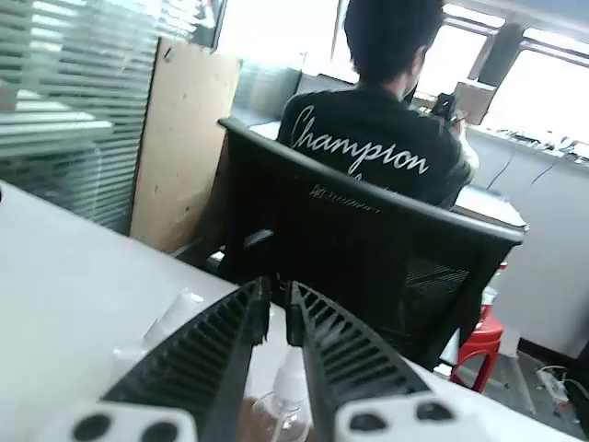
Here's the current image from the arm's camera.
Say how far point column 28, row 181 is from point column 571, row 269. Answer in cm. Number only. 237.6
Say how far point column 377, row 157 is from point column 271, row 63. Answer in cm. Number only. 112.2
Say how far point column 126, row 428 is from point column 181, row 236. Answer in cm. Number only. 154.8
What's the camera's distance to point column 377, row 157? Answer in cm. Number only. 82.1
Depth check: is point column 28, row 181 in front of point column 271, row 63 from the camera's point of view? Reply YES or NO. YES
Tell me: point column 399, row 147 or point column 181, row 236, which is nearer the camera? point column 399, row 147
